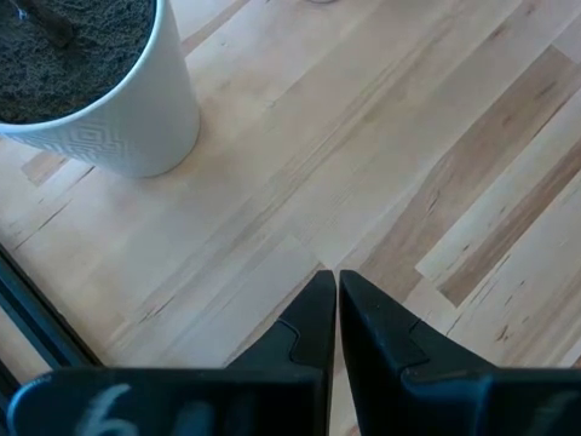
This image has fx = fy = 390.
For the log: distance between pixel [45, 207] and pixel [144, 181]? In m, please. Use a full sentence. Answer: The real-world distance between pixel [45, 207] and pixel [144, 181] is approximately 0.085 meters.
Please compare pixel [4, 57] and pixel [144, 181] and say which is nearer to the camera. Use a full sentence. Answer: Out of pixel [4, 57] and pixel [144, 181], closest to the camera is pixel [4, 57].
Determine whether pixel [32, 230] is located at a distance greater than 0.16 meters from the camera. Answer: Yes
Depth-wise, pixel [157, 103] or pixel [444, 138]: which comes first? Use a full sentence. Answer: Of the two, pixel [157, 103] and pixel [444, 138], the one nearest the camera is pixel [157, 103].
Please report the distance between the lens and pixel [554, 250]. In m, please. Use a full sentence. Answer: The scene depth at pixel [554, 250] is 0.299 meters.
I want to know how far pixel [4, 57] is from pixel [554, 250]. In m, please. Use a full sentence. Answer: Going straight from pixel [4, 57] to pixel [554, 250] covers 0.395 meters.
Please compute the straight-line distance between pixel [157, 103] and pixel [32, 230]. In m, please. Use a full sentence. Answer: The actual distance between pixel [157, 103] and pixel [32, 230] is close to 0.183 meters.
